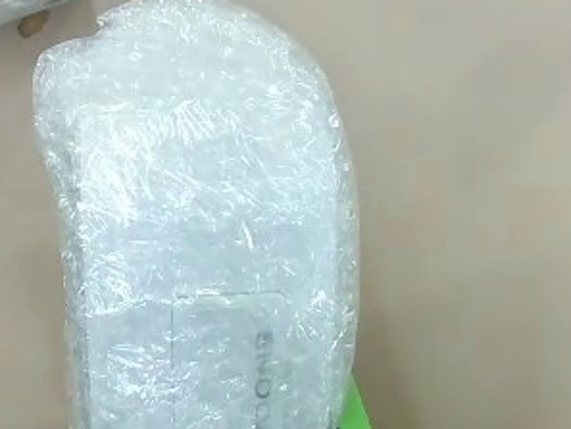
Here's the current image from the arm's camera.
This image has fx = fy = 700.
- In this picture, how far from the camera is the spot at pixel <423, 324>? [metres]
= 0.324
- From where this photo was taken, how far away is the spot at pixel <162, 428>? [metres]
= 0.120
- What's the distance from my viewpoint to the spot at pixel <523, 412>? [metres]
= 0.337
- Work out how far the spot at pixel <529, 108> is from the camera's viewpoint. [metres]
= 0.307
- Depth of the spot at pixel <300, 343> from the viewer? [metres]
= 0.122
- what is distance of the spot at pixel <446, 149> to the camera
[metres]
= 0.308
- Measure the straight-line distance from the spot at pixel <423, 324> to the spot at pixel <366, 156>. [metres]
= 0.084
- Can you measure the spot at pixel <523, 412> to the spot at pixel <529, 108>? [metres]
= 0.152
